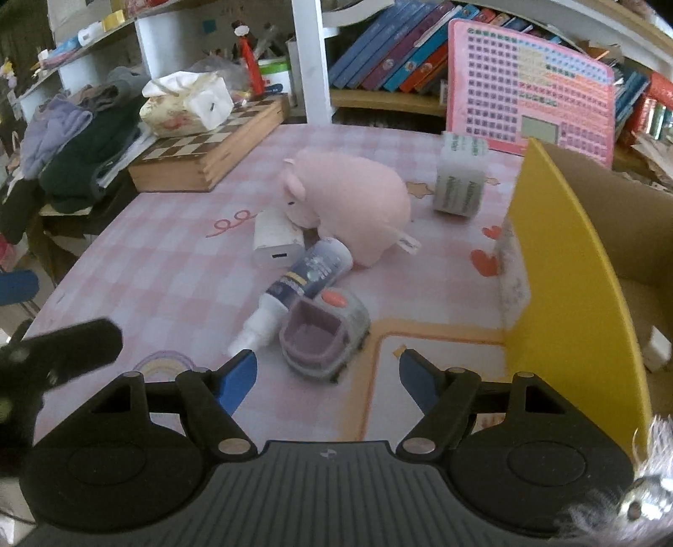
Tell me if the spot at (480, 322) is nearer to the camera than 3 in. (yes/no)

No.

Can you tell me whether the spot at (502, 147) or the spot at (324, 163) is closer to the camera?

The spot at (324, 163).

camera to the spot at (525, 216) distance pls

~7.3 in.

